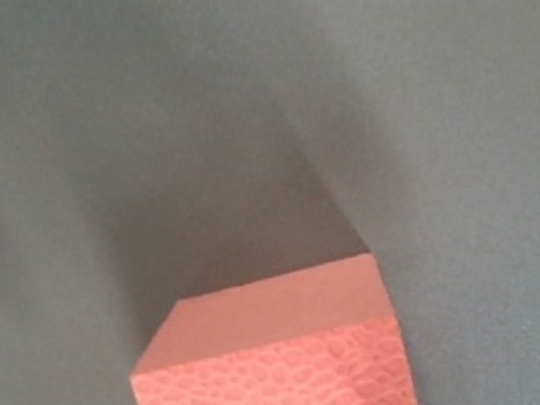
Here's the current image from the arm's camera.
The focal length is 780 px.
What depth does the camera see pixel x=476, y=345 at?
It's roughly 22.8 cm from the lens.
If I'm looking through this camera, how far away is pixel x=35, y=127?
22.5 cm.
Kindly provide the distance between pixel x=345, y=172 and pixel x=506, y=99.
4.9 cm
